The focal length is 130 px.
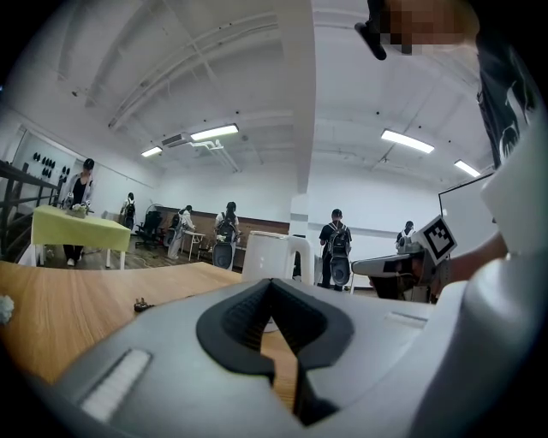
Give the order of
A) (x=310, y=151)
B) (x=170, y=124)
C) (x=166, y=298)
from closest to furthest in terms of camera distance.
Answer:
(x=166, y=298) < (x=310, y=151) < (x=170, y=124)

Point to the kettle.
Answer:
(272, 256)

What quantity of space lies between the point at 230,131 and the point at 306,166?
1735 millimetres

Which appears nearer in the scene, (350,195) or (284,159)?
(350,195)

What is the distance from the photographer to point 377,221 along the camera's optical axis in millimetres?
2958

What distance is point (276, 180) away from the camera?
372.7 centimetres

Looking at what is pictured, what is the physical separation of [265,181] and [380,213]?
343.0cm

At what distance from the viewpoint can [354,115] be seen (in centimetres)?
196.4

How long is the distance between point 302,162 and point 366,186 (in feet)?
8.305

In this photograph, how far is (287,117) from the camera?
7.791ft

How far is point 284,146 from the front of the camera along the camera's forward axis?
3252 millimetres

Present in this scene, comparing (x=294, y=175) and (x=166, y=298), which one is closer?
(x=166, y=298)

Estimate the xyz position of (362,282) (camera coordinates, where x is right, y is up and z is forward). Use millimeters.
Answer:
(2382, -1729, 2777)

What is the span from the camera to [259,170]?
3894mm

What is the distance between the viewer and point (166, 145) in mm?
2667

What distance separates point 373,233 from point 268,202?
304.9 centimetres

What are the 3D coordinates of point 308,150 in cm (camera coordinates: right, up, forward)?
(49.8, 91.2, 160.5)

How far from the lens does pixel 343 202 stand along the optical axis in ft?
10.553
